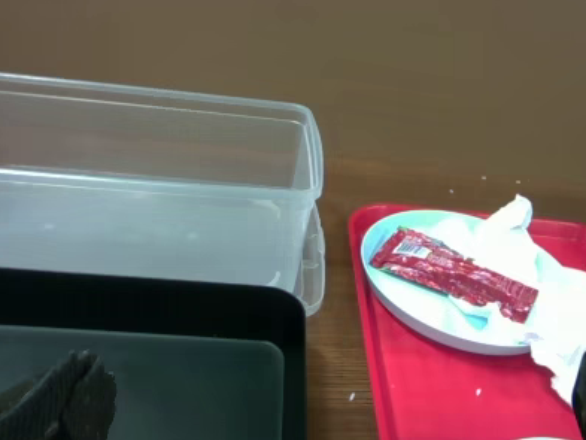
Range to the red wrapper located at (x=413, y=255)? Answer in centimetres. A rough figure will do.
41cm.
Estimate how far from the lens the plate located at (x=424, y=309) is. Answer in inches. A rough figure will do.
15in.
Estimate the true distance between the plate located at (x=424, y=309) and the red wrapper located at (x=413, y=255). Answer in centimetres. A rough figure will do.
5cm.
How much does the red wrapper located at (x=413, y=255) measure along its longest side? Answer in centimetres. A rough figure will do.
13cm.
